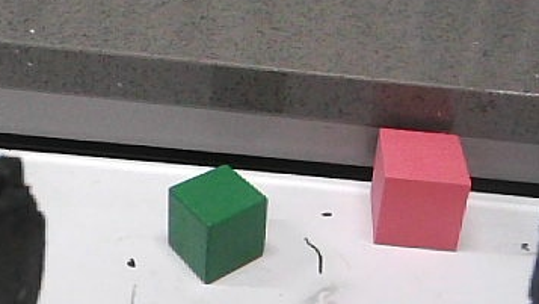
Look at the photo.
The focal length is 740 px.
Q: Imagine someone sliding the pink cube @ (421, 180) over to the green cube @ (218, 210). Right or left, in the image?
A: Left
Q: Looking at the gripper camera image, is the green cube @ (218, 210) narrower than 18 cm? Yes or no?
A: Yes
